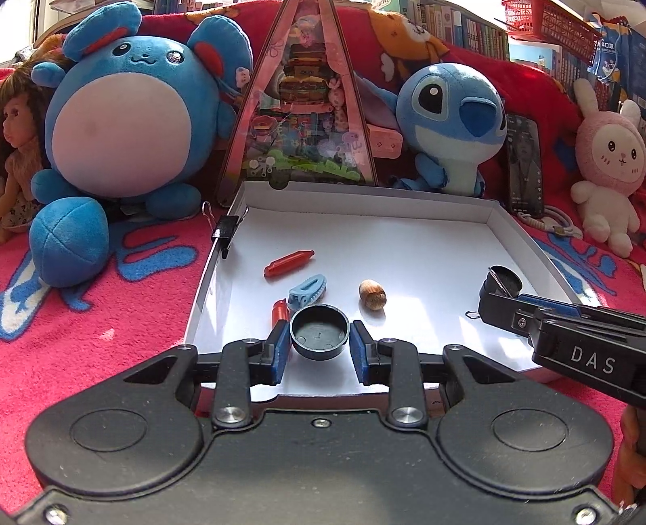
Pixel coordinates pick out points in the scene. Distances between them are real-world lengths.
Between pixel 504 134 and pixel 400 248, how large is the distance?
0.205 meters

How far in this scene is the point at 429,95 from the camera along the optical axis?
0.271 metres

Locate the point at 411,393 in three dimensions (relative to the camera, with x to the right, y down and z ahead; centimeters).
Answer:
(2.3, 3.5, 6.9)

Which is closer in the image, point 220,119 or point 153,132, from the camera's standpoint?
point 153,132

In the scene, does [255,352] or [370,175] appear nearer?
[255,352]

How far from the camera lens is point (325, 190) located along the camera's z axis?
30.6 centimetres

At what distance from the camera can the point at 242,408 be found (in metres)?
0.062

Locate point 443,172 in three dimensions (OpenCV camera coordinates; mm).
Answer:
(138, -92, 310)

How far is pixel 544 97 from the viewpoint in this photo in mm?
339

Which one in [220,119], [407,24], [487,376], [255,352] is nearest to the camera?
[487,376]

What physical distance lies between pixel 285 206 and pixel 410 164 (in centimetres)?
15.7

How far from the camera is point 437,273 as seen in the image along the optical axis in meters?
0.254

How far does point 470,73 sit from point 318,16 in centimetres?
17.5

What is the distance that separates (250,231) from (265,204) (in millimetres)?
47

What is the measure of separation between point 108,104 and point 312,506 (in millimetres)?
298

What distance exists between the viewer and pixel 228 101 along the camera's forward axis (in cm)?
27.9

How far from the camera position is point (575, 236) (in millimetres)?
351

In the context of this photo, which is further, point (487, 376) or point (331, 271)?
point (331, 271)

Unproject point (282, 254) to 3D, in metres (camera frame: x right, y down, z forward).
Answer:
(-0.032, 0.000, 0.254)

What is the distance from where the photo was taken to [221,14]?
0.876ft

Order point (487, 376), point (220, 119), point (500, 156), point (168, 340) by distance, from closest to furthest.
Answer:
point (487, 376)
point (168, 340)
point (220, 119)
point (500, 156)

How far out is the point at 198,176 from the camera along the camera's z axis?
0.311m

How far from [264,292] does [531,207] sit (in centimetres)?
42.4
